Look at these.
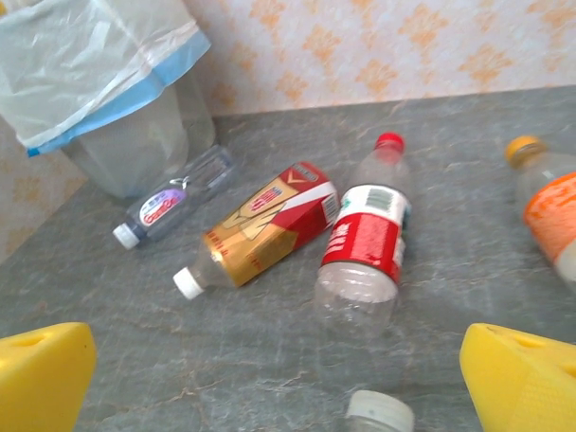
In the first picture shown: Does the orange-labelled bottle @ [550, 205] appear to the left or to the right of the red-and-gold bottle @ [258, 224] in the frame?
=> Right.
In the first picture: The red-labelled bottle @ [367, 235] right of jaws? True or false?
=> True.
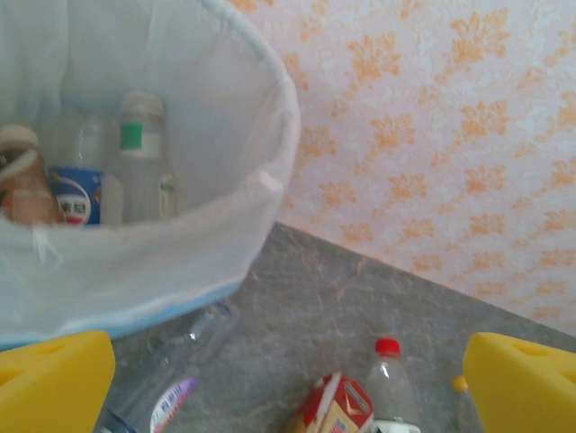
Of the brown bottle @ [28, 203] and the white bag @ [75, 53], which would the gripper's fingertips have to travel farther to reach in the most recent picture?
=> The white bag.
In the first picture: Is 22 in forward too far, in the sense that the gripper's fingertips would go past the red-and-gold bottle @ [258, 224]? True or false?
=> True.
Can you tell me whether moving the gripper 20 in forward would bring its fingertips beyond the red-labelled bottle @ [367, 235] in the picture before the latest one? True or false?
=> True.
